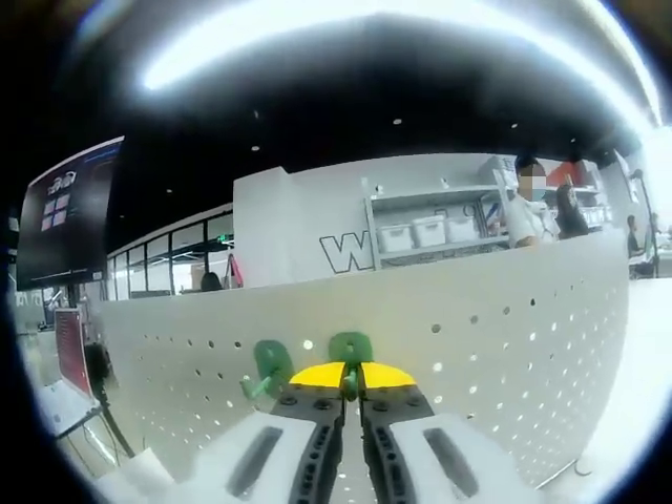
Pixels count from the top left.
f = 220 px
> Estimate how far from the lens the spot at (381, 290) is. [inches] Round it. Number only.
5
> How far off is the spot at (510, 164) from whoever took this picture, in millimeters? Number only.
2163
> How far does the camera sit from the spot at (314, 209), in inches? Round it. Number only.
109
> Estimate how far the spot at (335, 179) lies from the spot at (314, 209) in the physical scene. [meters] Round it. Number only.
0.49
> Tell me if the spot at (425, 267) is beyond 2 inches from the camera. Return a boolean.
True
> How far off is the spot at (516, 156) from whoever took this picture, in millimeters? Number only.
2626
